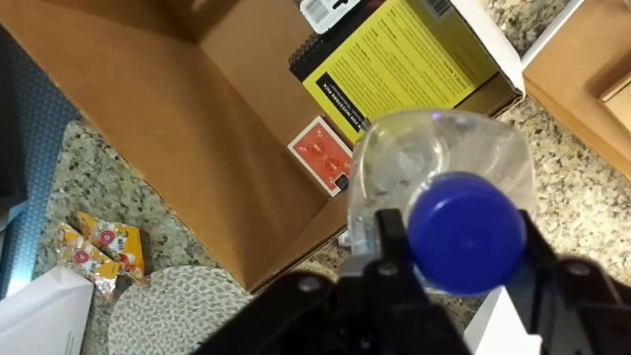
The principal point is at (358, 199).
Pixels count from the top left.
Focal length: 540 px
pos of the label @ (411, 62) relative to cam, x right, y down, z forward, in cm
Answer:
(6.0, -15.4, 60.8)
